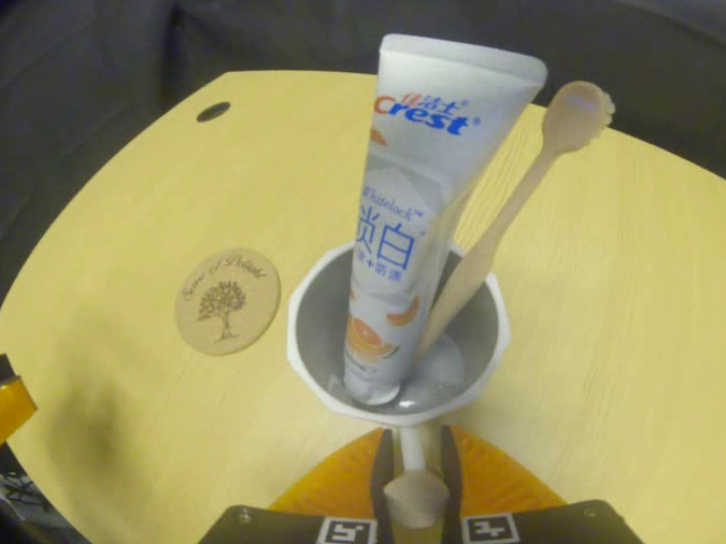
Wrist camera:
- Could you figure out which of the toothpaste tube @ (423, 201) and the light wooden table @ (670, 309) is farther away? Tell me briefly.
- It would be the light wooden table.
- Report the depth value at the round cork coaster @ (227, 300). Tell me briefly.
- It's about 244 millimetres away.
- If you stretched a string from the toothpaste tube @ (423, 201) straight to the round cork coaster @ (227, 300), how long would it be? Tell me briefly.
- Around 203 millimetres, point to point.
- What's the camera depth reading for the spot at (564, 172)? Tell me briefly.
- Approximately 267 millimetres.
